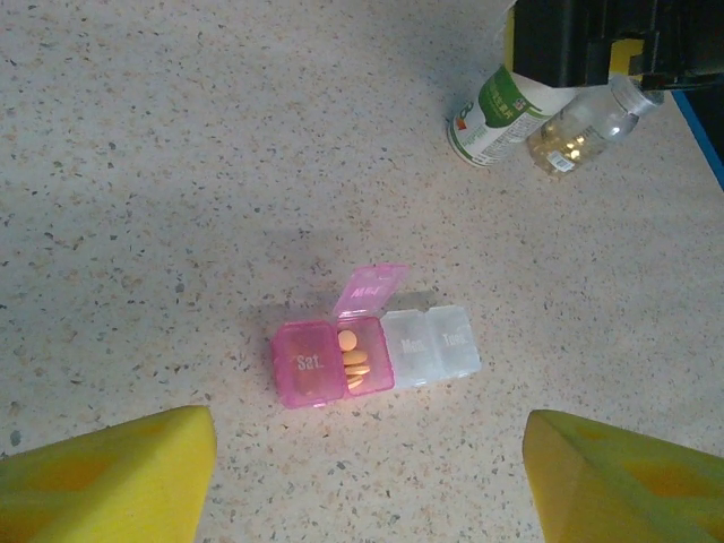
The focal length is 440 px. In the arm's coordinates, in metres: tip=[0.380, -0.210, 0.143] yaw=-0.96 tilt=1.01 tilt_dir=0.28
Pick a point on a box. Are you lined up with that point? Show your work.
Box: pixel (373, 352)
Spot straight below the gripper: (235, 459)
Error right in the picture ≈ 0.057 m
Error up in the picture ≈ 0.052 m
Picture right, in the arm's axes = (cos(yaw), sin(yaw)) = (cos(-0.96), sin(-0.96)) = (0.574, -0.819)
Picture up, in the arm's axes = (-sin(yaw), cos(yaw)) = (0.819, 0.574)
Move = error right * picture right + error up * picture up = 0.057 * (0.574, -0.819) + 0.052 * (0.819, 0.574) = (0.075, -0.017) m
Goal = tip + move = (0.380, -0.210) + (0.075, -0.017) = (0.455, -0.227) m
Distance to move = sqrt(0.075^2 + (-0.017)^2) = 0.077 m
Lined up (within 0.02 m)? 0.077 >= 0.02, so no
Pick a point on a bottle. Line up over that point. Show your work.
Bottle: pixel (498, 113)
Spot straight below the gripper: (235, 459)
Error right in the picture ≈ 0.137 m
Error up in the picture ≈ 0.222 m
Picture right, in the arm's axes = (cos(yaw), sin(yaw)) = (cos(-0.96), sin(-0.96)) = (0.574, -0.819)
Picture up, in the arm's axes = (-sin(yaw), cos(yaw)) = (0.819, 0.574)
Move = error right * picture right + error up * picture up = 0.137 * (0.574, -0.819) + 0.222 * (0.819, 0.574) = (0.260, 0.015) m
Goal = tip + move = (0.380, -0.210) + (0.260, 0.015) = (0.640, -0.195) m
Distance to move = sqrt(0.260^2 + 0.015^2) = 0.260 m
Lined up before moving (within 0.02 m)? 0.260 >= 0.02, so no
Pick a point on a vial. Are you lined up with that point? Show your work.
Vial: pixel (577, 129)
Spot straight below the gripper: (235, 459)
Error right in the picture ≈ 0.224 m
Error up in the picture ≈ 0.247 m
Picture right, in the arm's axes = (cos(yaw), sin(yaw)) = (cos(-0.96), sin(-0.96)) = (0.574, -0.819)
Picture up, in the arm's axes = (-sin(yaw), cos(yaw)) = (0.819, 0.574)
Move = error right * picture right + error up * picture up = 0.224 * (0.574, -0.819) + 0.247 * (0.819, 0.574) = (0.331, -0.042) m
Goal = tip + move = (0.380, -0.210) + (0.331, -0.042) = (0.711, -0.252) m
Distance to move = sqrt(0.331^2 + (-0.042)^2) = 0.334 m
Lined up (within 0.02 m)? 0.334 >= 0.02, so no
